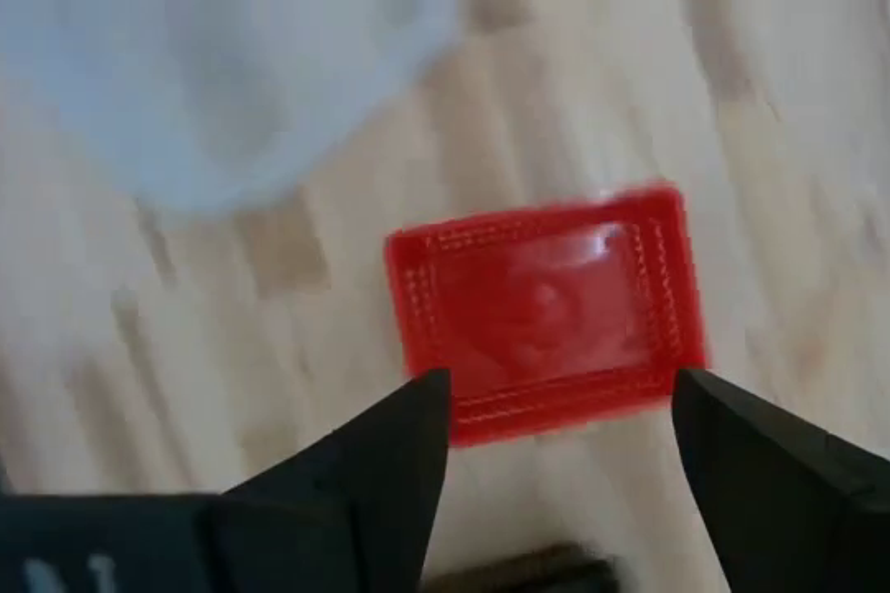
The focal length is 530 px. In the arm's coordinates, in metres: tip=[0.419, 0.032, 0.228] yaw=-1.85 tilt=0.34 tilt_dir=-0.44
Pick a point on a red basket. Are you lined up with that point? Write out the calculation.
Red basket: pixel (541, 313)
Spot straight below the gripper: (501, 319)
Gap right in the picture ≈ 0.025 m
Gap up in the picture ≈ 0.004 m
Picture right, in the arm's axes = (cos(yaw), sin(yaw)) = (cos(-1.85), sin(-1.85)) = (-0.276, -0.961)
Picture up, in the arm's axes = (-sin(yaw), cos(yaw)) = (0.961, -0.276)
Move = gap right × picture right + gap up × picture up = 0.025 × (-0.276, -0.961) + 0.004 × (0.961, -0.276) = (-0.003, -0.025) m
Goal = tip + move = (0.419, 0.032) + (-0.003, -0.025) = (0.416, 0.007) m
Length of the move = √((-0.003)² + (-0.025)²) = 0.025 m
Lined up (within 0.02 m)? 0.025 ≥ 0.02, so no
